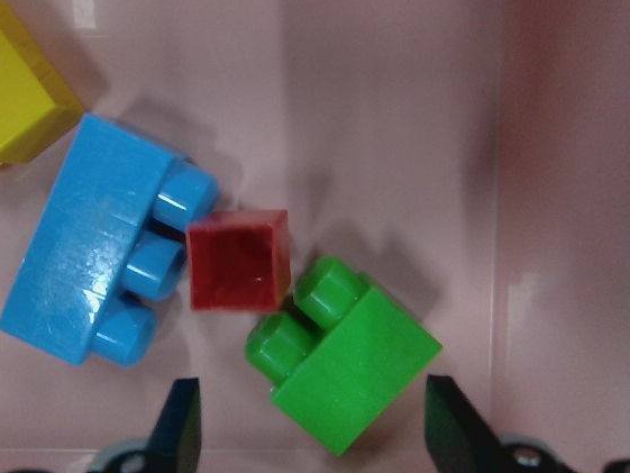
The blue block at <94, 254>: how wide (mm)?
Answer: 58 millimeters.
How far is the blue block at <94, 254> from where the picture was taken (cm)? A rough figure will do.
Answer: 20 centimeters.
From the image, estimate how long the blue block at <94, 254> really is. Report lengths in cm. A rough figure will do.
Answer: 9 centimeters.
